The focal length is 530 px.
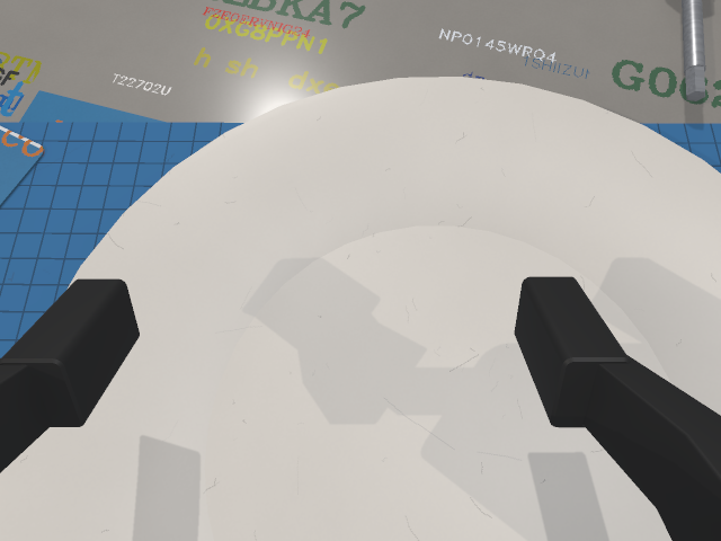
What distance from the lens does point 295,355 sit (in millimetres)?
147

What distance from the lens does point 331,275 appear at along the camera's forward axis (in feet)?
0.509

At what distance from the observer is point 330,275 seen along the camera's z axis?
0.155 meters

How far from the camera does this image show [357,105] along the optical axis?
0.165 meters

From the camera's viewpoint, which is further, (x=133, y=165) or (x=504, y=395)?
(x=133, y=165)

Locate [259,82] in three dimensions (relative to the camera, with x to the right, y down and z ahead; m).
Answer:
(-0.036, -0.066, 0.187)

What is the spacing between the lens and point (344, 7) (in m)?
0.199

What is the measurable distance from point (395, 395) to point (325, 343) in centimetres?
2.4

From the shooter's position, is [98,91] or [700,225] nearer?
[700,225]

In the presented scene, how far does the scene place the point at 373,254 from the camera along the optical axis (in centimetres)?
15.7

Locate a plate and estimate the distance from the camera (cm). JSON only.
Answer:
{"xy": [382, 325], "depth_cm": 14.9}

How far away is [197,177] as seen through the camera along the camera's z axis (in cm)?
15.7

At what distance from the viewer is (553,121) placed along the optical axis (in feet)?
0.529

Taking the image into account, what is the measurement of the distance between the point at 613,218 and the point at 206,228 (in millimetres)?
117

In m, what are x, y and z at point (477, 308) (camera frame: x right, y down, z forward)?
(0.033, 0.011, 0.151)

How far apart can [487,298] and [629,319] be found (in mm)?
39

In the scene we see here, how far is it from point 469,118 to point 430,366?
7.6 centimetres
